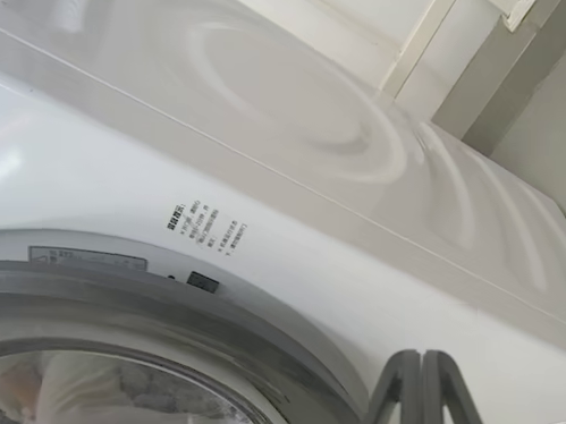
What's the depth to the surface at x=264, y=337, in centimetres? It's 36.3 centimetres away.
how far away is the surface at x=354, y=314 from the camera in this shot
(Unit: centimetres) Somewhere near 39.5 centimetres.
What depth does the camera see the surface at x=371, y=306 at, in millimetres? About 390 millimetres.
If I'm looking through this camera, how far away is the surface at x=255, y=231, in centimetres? Estimated at 37.1 centimetres.
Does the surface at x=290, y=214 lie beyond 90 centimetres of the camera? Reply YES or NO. NO.
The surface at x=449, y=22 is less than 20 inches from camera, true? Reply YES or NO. NO.
